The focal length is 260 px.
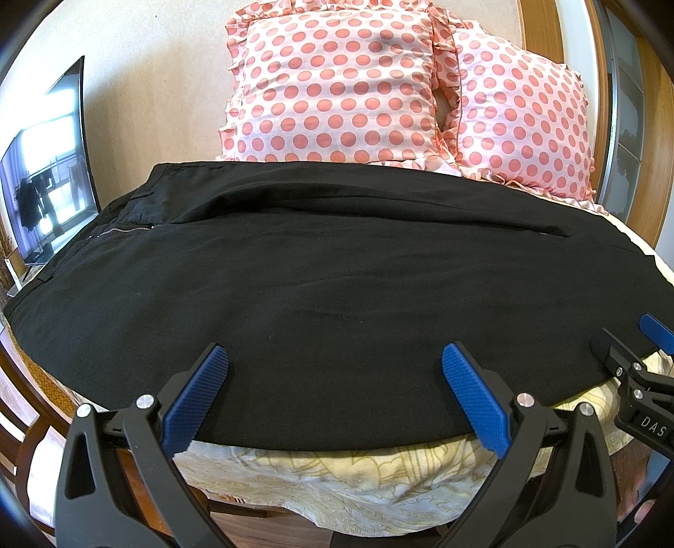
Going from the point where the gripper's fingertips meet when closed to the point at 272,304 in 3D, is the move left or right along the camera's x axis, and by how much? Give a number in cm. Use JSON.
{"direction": "left", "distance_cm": 3.4}

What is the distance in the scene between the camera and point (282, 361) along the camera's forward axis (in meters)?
0.108

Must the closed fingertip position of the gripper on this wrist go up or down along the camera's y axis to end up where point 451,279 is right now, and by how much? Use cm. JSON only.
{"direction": "up", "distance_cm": 3.2}

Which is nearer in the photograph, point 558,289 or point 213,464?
point 213,464

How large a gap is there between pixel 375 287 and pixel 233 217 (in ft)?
0.506

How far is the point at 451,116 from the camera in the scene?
45.6 cm

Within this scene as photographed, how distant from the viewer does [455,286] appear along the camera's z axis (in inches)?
5.91

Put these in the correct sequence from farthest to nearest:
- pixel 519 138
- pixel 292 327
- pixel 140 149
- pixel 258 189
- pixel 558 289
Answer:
pixel 140 149 > pixel 519 138 > pixel 258 189 > pixel 558 289 > pixel 292 327

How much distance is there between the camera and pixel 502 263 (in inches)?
6.74

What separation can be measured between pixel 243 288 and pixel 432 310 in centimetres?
10.9

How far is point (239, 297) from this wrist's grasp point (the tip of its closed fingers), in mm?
61

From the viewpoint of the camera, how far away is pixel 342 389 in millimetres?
98

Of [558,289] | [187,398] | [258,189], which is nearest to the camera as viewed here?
[187,398]

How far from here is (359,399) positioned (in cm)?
9.4

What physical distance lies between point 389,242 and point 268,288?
98 millimetres

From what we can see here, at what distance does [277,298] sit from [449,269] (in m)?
0.114

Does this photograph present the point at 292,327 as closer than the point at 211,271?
Yes

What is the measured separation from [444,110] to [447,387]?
0.607 meters

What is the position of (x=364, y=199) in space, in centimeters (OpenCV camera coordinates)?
(2.6, -7.2, 23.5)

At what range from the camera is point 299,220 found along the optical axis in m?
0.222

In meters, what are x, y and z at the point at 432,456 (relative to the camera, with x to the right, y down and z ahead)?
(0.037, 0.069, 0.077)

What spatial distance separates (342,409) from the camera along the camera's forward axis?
0.091 meters

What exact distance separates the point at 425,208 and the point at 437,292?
119 mm

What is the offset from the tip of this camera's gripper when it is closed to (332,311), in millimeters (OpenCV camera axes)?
(-2, -16, 3)

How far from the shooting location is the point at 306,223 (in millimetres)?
218

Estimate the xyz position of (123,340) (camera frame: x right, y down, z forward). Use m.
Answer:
(-0.119, 0.036, 0.105)

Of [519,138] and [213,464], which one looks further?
[519,138]
